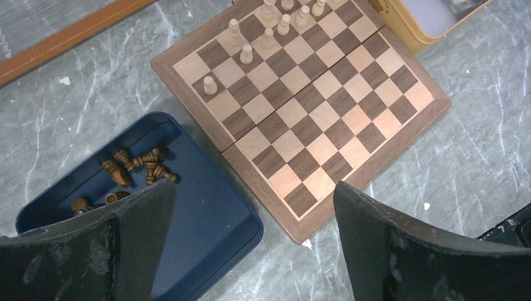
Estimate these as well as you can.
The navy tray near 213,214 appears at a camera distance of 13.2 inches.
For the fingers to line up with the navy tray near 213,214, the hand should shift 2.3 inches left.
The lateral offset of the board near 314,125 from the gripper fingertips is 2.6 inches right.
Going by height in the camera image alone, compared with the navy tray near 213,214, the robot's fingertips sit higher.
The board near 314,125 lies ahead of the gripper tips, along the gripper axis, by 6.3 inches.
